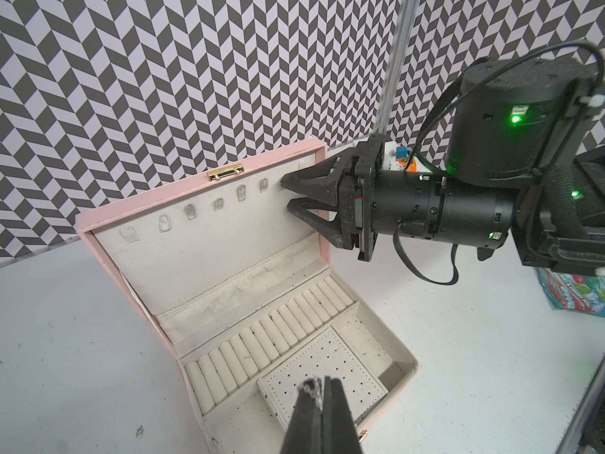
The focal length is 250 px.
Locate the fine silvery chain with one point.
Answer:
(311,387)

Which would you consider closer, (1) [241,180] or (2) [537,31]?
(1) [241,180]

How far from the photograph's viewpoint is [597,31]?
17.51 inches

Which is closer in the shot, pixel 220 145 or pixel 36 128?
pixel 36 128

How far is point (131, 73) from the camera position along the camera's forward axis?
42.8cm

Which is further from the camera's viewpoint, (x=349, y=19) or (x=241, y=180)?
(x=349, y=19)

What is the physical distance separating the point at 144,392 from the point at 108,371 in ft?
0.206

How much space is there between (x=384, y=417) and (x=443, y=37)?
0.785m

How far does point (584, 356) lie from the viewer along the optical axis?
0.379 m

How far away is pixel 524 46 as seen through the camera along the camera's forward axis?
0.527 m

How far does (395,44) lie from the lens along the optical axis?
0.728 m

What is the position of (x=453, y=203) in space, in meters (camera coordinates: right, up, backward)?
(0.123, 0.017, -0.205)

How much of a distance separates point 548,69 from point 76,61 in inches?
21.49

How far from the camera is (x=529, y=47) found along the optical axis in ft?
1.713

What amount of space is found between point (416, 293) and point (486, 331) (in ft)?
0.379

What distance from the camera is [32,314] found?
15.39 inches

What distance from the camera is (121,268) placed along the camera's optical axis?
0.235 m

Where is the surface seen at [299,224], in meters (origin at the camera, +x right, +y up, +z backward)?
(-0.003, 0.001, -0.351)
